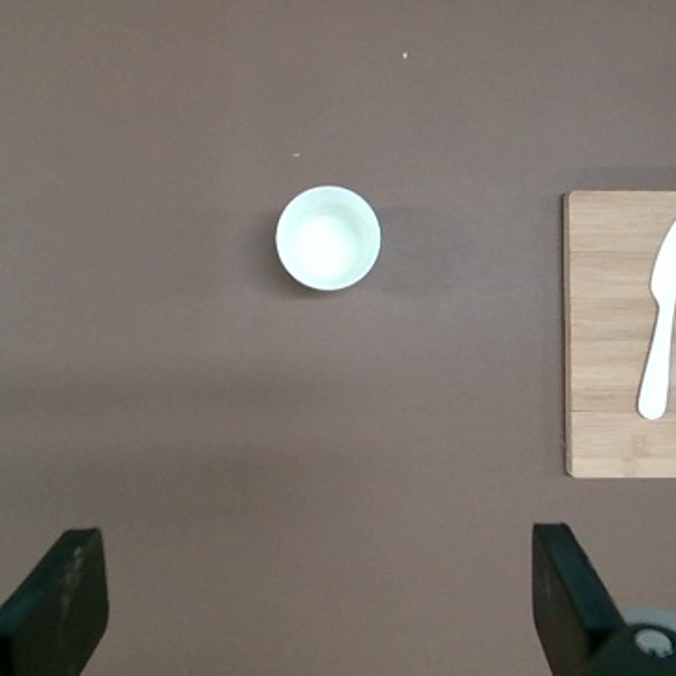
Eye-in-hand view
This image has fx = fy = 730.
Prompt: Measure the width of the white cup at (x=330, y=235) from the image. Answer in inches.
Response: Approximately 3.0 in

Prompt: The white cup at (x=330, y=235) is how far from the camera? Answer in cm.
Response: Approximately 55.6 cm

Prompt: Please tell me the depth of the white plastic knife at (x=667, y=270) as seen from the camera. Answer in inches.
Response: Approximately 23.7 in

